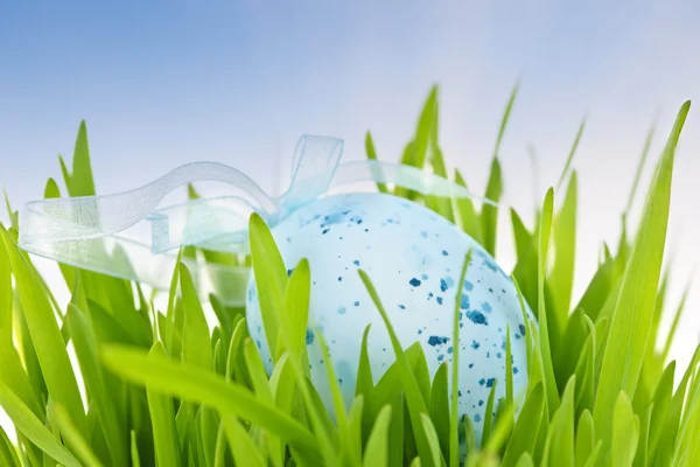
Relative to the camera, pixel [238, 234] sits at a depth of 0.25 meters.
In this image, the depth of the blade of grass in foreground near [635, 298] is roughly 0.19 meters.
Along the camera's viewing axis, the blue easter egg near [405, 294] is 0.21 meters out.
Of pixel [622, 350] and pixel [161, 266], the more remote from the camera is pixel [161, 266].
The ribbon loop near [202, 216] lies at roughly 0.25 meters from the camera.
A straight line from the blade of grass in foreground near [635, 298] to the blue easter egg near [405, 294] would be 0.04 meters long.
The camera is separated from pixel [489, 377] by 0.22 meters.
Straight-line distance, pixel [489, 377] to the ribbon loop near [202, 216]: 0.07 meters.
